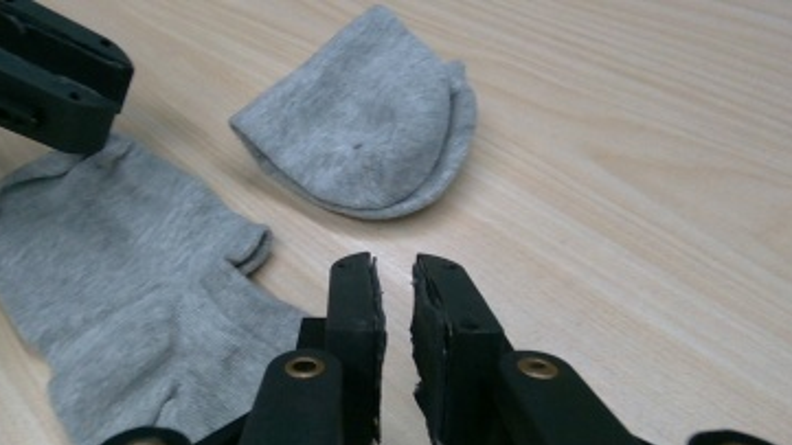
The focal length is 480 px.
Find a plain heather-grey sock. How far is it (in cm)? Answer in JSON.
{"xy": [119, 253], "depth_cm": 17.2}
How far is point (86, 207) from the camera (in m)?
0.181
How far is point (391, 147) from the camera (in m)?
0.158
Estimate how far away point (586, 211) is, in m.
0.167
